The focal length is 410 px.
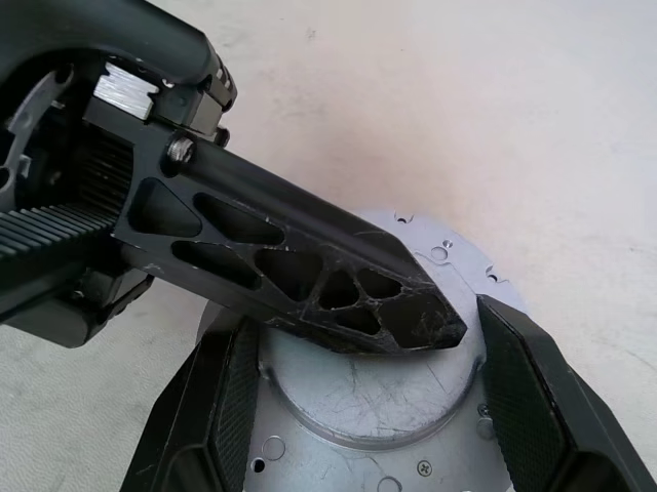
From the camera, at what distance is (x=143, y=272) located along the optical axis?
0.082 m

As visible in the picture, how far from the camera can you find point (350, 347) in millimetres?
84

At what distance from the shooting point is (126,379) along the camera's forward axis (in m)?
0.125

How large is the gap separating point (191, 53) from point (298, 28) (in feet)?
0.707

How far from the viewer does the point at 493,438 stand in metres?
0.086

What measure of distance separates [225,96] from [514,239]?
128mm

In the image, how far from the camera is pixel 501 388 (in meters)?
0.083

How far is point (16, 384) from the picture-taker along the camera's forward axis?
0.124 metres

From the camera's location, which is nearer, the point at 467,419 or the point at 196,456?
the point at 196,456

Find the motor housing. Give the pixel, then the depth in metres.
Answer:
(376, 395), 0.086 metres

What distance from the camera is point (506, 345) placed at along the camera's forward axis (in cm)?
8.2

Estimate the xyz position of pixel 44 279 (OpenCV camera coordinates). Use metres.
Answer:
(-0.043, 0.006, 0.061)

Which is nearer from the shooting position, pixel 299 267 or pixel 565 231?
pixel 299 267

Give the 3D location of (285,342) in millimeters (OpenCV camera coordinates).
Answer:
(-9, 24, 92)

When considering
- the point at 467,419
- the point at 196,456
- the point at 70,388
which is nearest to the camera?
the point at 196,456

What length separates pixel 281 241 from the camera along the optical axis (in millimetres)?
74
